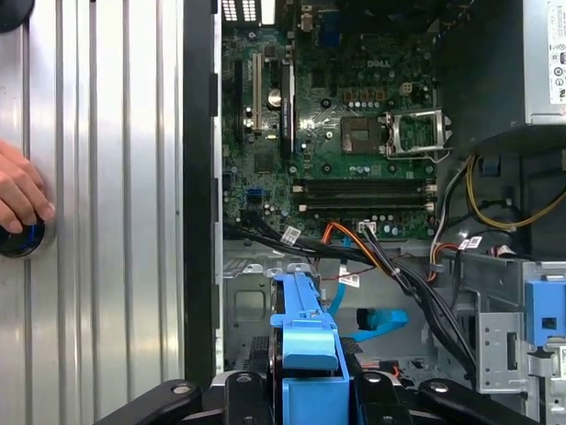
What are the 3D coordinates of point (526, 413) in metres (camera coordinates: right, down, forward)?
(0.184, 0.151, 0.274)

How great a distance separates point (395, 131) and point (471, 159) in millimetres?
90

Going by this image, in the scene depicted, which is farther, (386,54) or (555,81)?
(386,54)

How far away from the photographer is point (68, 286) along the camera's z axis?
421 mm

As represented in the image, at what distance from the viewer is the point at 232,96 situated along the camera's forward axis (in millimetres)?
410

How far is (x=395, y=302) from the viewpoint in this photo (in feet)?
1.41

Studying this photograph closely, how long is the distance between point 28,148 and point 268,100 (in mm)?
288

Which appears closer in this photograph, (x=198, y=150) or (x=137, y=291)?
(x=198, y=150)

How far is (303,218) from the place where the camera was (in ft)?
1.34

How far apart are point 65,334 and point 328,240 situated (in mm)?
325

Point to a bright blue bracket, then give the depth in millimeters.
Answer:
[309, 353], 115 millimeters

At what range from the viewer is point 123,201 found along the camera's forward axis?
0.42 meters

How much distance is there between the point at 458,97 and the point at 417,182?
0.10 metres

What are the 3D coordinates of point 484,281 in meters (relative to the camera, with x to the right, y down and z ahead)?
(0.178, 0.060, 0.322)

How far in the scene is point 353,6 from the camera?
1.137 feet

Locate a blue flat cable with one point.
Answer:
(377, 317)

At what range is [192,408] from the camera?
102 mm

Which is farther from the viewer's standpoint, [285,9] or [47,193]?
[47,193]

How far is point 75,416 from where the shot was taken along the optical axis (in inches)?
16.43
